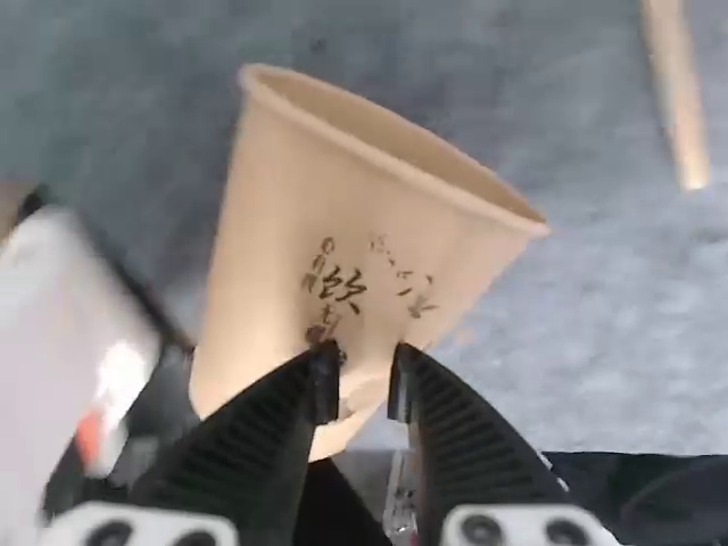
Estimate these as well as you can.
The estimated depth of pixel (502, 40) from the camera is 14.5cm.
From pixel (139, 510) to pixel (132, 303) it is 10.7cm.
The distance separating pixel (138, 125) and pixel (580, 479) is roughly 74.4cm.
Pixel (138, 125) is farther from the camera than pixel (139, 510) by 7.0cm.
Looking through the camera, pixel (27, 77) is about 13.7cm away.
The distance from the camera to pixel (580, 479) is 71.4cm.
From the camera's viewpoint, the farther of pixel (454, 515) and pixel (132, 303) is pixel (132, 303).
